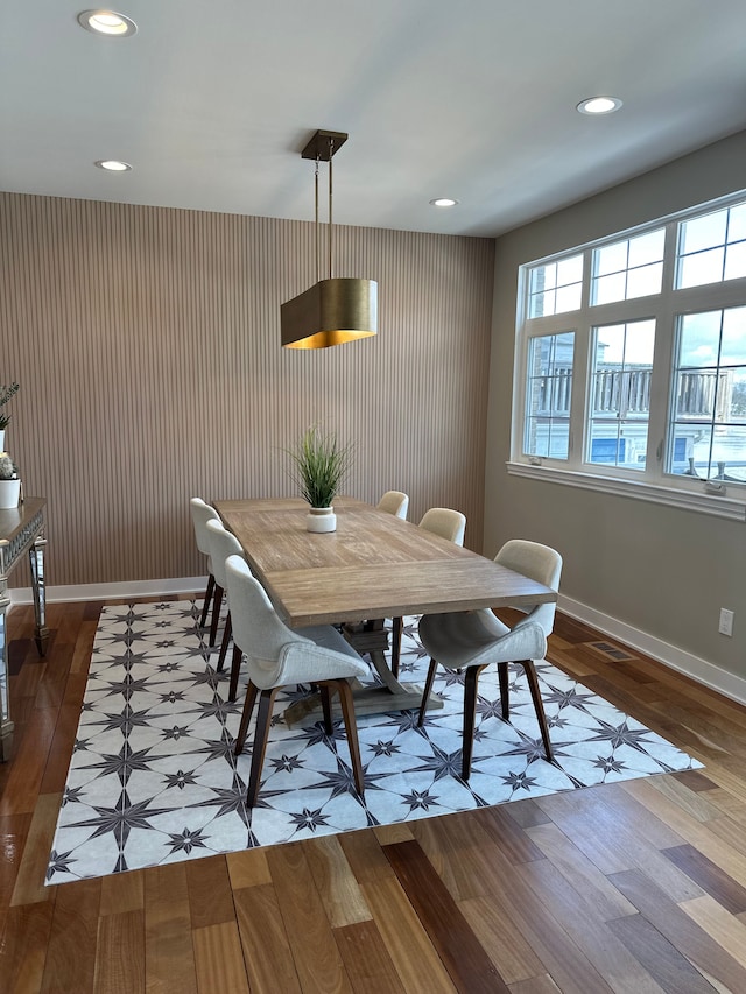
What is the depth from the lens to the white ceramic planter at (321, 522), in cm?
338.5
